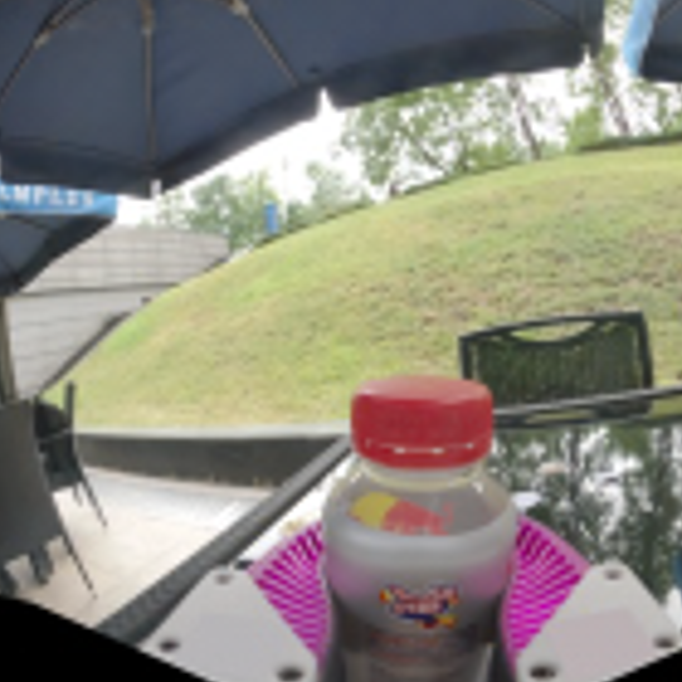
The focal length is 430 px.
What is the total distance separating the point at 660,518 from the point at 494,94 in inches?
198.02

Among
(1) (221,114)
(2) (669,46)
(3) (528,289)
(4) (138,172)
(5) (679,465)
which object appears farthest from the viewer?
(3) (528,289)

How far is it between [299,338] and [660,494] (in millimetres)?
3787

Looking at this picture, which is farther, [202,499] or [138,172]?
[202,499]

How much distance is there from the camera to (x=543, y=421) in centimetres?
63.5

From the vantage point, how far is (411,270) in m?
4.08

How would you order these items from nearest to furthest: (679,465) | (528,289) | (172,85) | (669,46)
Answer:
1. (679,465)
2. (669,46)
3. (172,85)
4. (528,289)

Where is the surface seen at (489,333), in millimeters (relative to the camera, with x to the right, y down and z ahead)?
(364, -18, 1009)

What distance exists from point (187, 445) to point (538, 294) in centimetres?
291.7

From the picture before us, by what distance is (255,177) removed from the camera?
5.42 meters

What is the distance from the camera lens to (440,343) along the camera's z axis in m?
3.23

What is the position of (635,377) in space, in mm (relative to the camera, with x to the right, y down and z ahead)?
(649, 84, 782)

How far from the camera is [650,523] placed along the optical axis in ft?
0.90

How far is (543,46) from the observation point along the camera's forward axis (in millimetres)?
1317

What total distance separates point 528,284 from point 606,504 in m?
3.28

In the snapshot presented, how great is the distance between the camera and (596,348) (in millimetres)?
858

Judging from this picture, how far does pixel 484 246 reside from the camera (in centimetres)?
388.8

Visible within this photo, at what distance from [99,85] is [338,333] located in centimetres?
286.8

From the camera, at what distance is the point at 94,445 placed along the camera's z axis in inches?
137.30

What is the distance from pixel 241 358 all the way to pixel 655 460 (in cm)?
406.3

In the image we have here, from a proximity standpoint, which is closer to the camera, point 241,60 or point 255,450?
point 241,60

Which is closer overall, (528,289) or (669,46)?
(669,46)

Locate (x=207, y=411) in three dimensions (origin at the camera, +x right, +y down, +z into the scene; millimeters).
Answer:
(-1258, 643, 3788)
